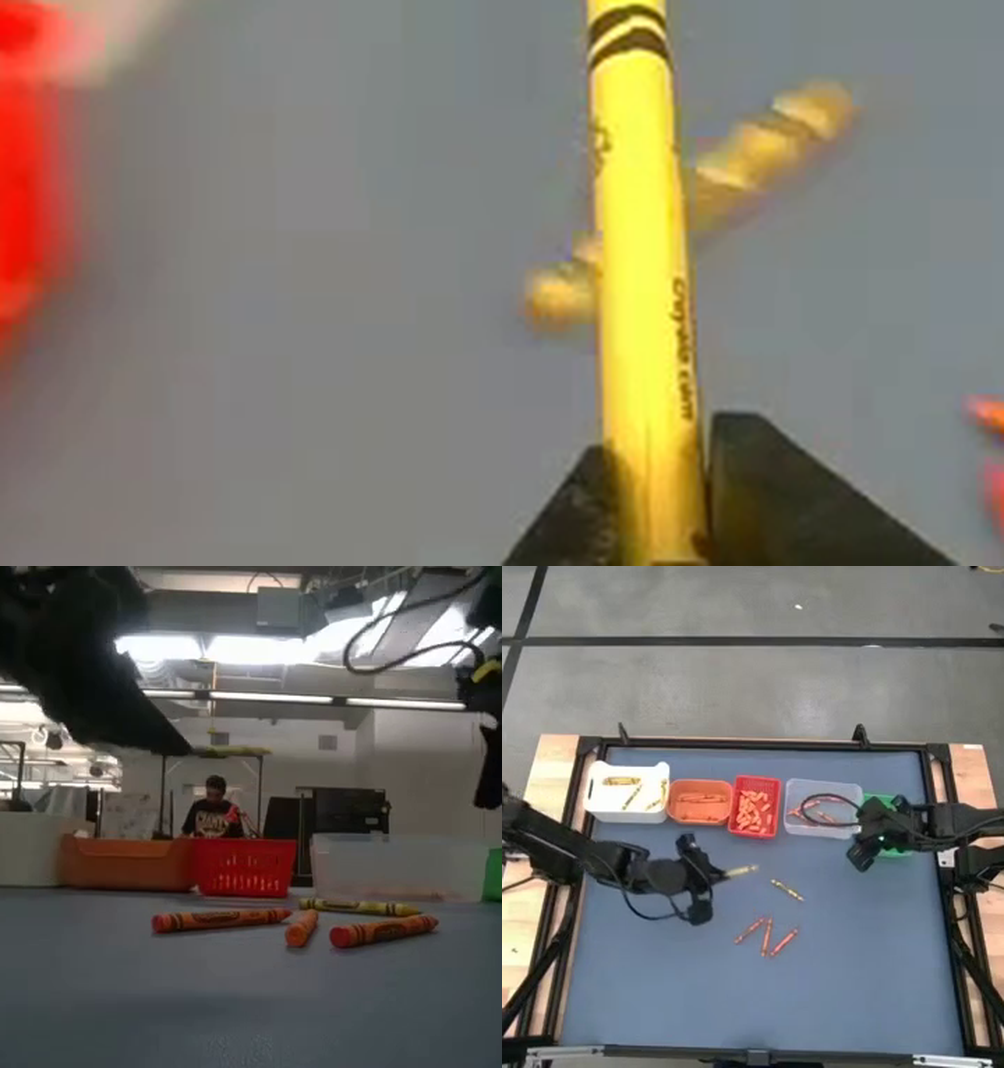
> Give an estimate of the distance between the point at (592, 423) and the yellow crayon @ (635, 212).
13.0 cm
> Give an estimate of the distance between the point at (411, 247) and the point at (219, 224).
4.2 cm
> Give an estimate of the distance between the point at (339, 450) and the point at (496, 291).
4.6 cm
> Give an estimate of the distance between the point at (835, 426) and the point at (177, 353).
12.8 cm
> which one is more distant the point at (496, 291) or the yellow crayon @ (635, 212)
the point at (496, 291)
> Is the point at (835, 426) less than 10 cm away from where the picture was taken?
no
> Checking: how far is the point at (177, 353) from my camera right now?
24.9 cm
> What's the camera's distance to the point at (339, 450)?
23.5 cm
